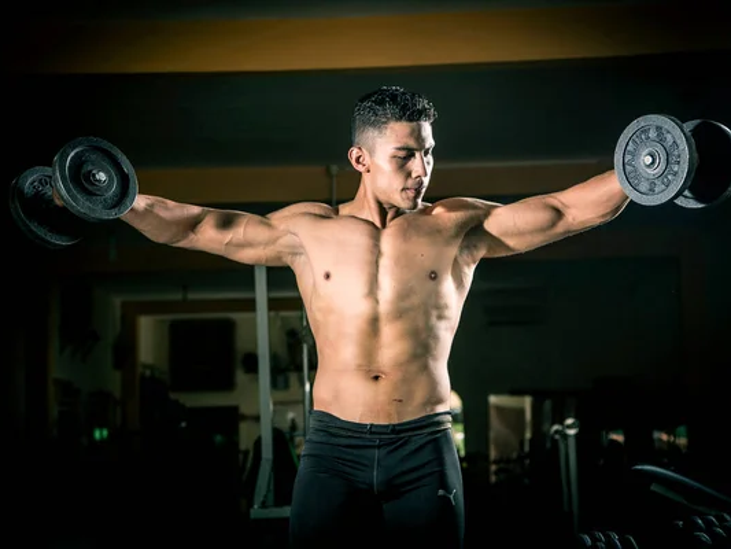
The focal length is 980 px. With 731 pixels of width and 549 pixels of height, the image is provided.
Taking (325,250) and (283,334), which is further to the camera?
(283,334)

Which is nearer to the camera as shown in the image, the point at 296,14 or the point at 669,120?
the point at 669,120

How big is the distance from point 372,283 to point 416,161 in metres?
0.32

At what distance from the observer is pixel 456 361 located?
48.7 feet

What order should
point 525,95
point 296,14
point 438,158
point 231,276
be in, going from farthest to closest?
point 231,276, point 438,158, point 525,95, point 296,14

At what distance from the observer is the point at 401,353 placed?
2.32 m

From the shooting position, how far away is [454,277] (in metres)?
2.43

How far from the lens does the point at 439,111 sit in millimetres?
6550

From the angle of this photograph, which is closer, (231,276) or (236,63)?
(236,63)

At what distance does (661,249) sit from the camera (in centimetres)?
951

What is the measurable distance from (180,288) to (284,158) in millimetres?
7155

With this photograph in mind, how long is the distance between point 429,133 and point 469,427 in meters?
12.4

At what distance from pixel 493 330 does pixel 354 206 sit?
499 inches

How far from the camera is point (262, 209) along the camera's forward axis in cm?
944

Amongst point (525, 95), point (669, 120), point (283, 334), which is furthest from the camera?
point (283, 334)

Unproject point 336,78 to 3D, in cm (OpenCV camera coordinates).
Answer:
(-17, -117, 586)

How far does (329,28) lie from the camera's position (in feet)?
16.2

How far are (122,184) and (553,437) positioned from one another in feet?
24.0

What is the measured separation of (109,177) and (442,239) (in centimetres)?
82

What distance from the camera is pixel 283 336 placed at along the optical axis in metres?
16.5

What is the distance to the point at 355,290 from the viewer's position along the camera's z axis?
2.37 metres

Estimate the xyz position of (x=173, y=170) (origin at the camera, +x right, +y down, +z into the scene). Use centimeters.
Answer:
(-153, -82, 781)

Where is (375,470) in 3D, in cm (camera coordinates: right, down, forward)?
(2, 45, 223)
